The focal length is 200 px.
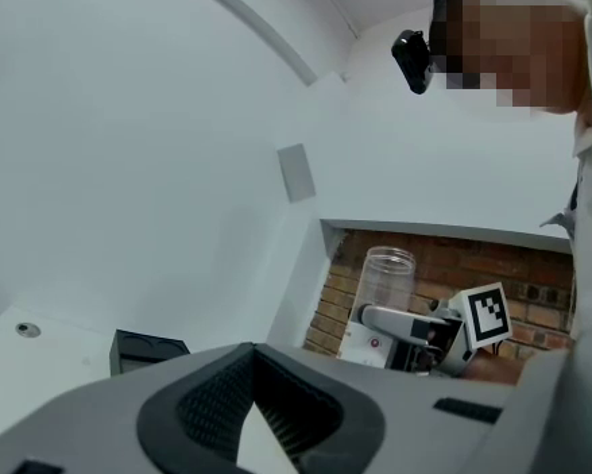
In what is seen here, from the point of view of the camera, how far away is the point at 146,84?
0.44 m

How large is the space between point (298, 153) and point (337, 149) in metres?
0.23

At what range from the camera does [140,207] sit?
0.48 meters

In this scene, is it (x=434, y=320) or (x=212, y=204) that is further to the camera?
(x=212, y=204)

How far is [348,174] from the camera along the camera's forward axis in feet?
2.73

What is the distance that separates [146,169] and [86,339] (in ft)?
1.77

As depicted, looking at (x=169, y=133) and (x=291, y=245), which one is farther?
(x=291, y=245)

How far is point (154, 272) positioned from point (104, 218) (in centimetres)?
22.0

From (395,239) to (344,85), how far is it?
0.83m

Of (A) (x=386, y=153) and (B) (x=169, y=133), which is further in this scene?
(A) (x=386, y=153)

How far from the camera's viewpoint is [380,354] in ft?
0.71

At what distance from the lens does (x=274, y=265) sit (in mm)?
817

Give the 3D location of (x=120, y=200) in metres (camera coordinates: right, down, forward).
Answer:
(-0.480, -0.112, 0.435)

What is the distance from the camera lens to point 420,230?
64.0cm

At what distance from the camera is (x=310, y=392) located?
0.07m

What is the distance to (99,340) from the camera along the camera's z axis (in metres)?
0.38

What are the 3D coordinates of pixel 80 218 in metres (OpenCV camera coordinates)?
(-0.558, -0.062, 0.354)

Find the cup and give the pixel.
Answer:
[385,285]
